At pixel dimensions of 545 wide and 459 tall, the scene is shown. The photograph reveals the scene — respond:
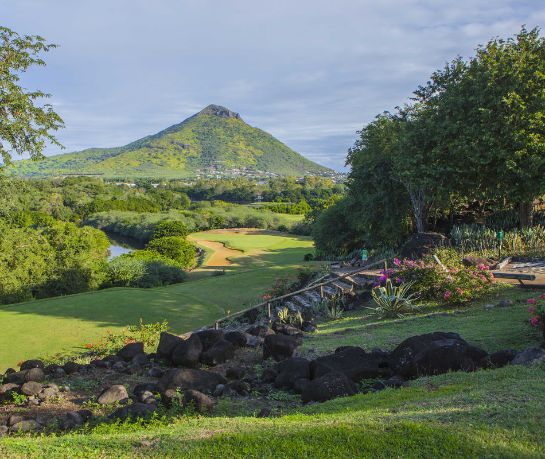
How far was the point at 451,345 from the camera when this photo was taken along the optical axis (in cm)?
445

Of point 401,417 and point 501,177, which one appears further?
point 501,177

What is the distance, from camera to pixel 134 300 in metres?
12.8

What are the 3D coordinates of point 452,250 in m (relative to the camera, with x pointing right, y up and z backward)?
(5.16, -0.60, -10.23)

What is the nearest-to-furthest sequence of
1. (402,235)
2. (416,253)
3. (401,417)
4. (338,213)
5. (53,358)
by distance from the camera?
(401,417) < (53,358) < (416,253) < (402,235) < (338,213)

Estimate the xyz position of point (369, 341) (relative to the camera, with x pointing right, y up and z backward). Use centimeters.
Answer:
(168, -194, -622)

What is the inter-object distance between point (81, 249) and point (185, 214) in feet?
154

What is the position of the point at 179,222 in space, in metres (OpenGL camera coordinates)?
(-12.58, 0.97, -48.47)

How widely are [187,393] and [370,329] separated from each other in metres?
4.22

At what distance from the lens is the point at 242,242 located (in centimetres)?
4672

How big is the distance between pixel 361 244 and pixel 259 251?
46.5ft

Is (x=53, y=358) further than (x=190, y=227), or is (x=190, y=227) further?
(x=190, y=227)

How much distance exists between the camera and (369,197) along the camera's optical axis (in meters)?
19.5

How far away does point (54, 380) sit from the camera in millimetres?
5582

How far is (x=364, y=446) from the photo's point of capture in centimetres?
262

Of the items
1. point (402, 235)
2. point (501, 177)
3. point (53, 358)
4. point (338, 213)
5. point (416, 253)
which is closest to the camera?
point (53, 358)

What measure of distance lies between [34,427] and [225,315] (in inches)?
324

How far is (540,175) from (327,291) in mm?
8972

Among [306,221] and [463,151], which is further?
[306,221]

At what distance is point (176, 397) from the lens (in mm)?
4152

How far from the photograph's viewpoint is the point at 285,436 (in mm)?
2877

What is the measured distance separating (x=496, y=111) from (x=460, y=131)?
135cm

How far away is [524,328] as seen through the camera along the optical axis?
5.38 meters
